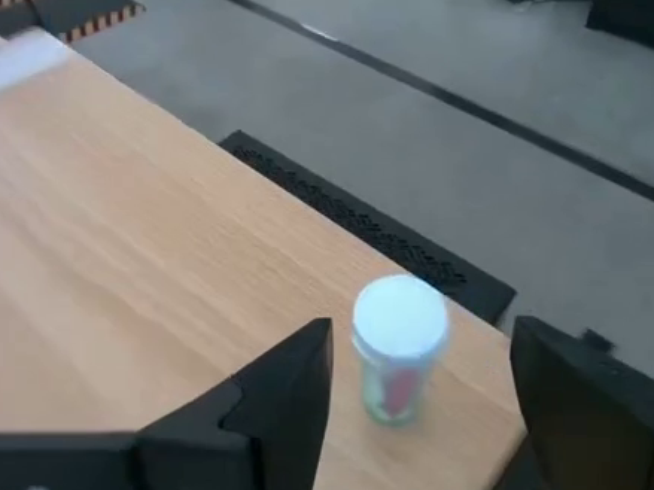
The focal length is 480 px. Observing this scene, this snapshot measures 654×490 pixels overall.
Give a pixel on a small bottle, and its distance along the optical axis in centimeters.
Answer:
(397,347), 12.9 centimeters

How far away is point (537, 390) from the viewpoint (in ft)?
0.287

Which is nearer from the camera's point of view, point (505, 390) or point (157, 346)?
point (505, 390)

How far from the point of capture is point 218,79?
206.5cm

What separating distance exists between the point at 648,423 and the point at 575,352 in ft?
0.077

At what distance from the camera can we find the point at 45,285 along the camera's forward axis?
22.2cm

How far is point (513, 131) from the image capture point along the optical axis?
1.787m

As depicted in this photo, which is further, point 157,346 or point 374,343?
point 157,346

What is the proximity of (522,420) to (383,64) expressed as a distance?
2.137 meters

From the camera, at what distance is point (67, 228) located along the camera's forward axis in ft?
0.797

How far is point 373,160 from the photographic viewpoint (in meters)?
1.705

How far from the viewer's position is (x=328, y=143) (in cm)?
177.4

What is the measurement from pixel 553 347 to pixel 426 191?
5.097ft

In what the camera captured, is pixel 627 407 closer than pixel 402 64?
Yes

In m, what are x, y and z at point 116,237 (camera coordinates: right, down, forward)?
(-0.098, -0.003, 0.237)

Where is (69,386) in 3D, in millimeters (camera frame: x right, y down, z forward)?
(-97, 54, 191)

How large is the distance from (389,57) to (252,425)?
228.7cm

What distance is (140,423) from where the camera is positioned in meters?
0.179
